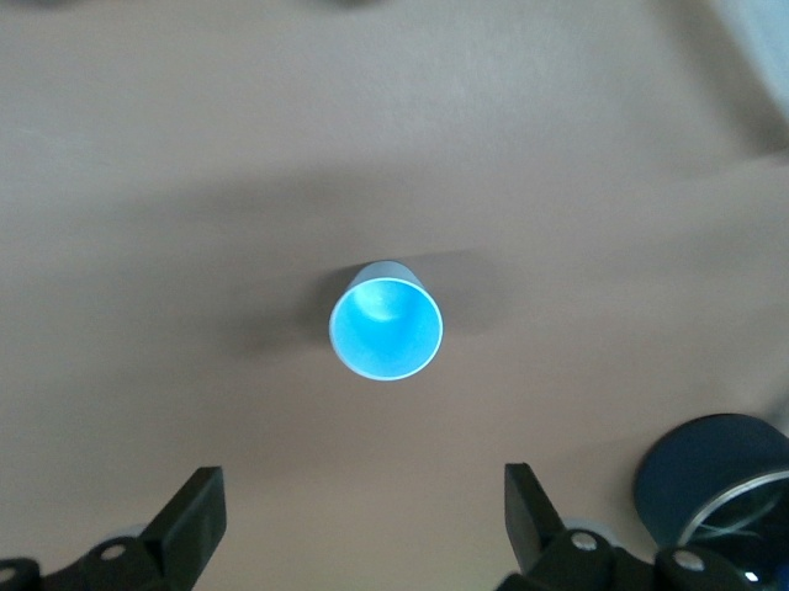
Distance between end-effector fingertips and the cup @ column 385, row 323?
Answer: 24.3 cm away.
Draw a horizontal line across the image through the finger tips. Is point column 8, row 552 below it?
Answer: Yes.
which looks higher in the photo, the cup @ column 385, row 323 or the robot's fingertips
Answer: The cup @ column 385, row 323 is higher in the photo.
